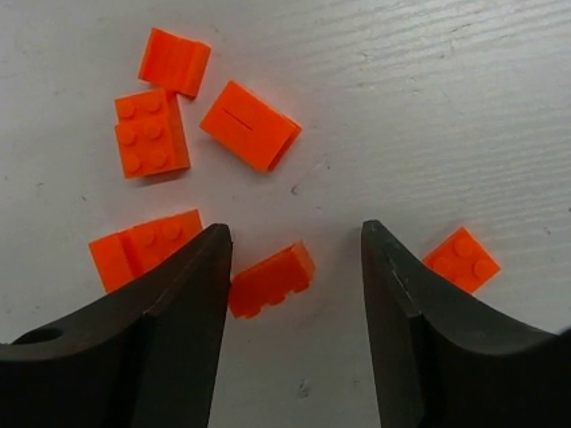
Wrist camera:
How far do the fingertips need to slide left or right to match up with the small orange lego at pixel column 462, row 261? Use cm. 4.8 centimetres to the right
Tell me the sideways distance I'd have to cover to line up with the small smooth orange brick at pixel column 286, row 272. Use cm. 0.3 centimetres to the left
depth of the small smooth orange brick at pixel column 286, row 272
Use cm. roughly 15.6 centimetres
